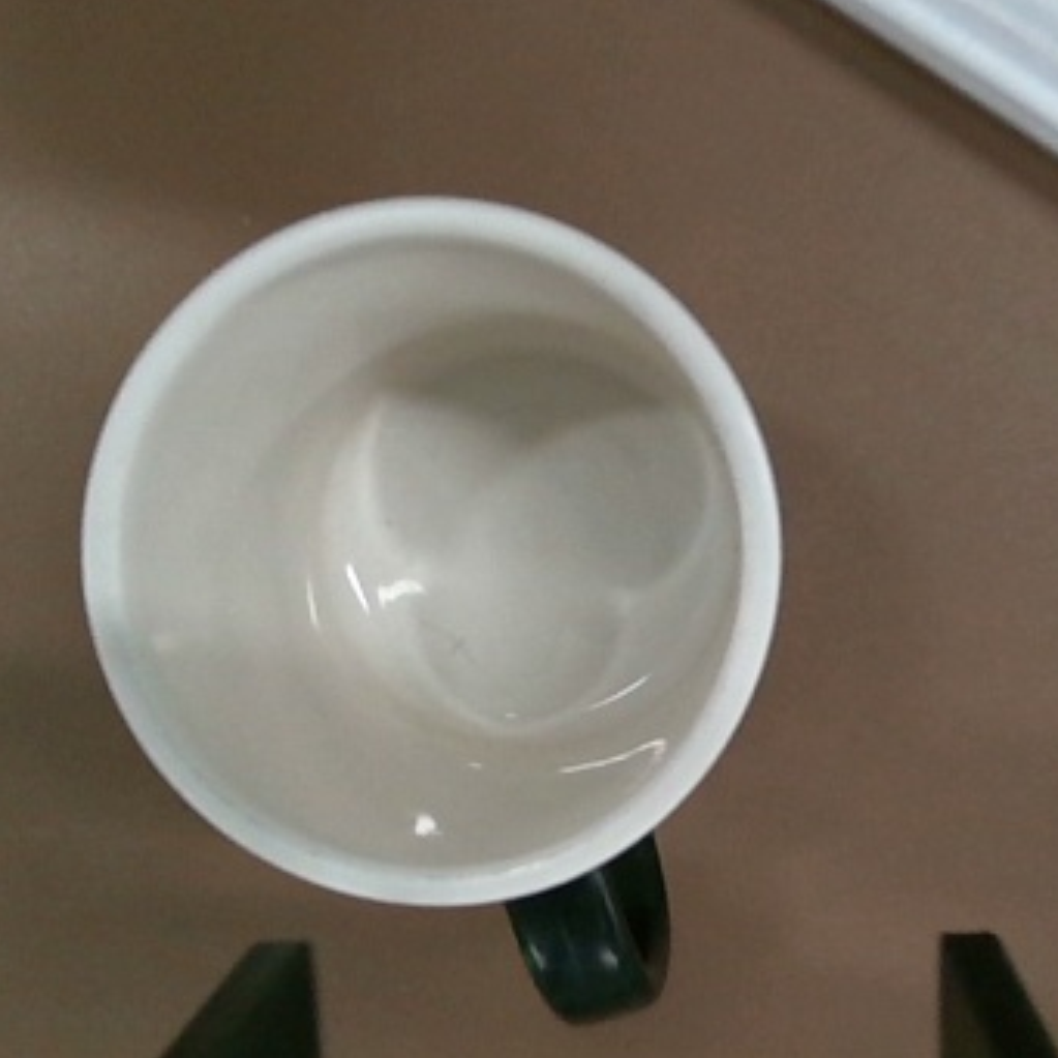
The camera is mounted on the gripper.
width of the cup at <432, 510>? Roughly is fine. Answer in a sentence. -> The width across the cup at <432, 510> works out to 9 cm.
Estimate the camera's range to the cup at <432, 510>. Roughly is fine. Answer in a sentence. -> The camera sees the cup at <432, 510> at a depth of 22 cm.
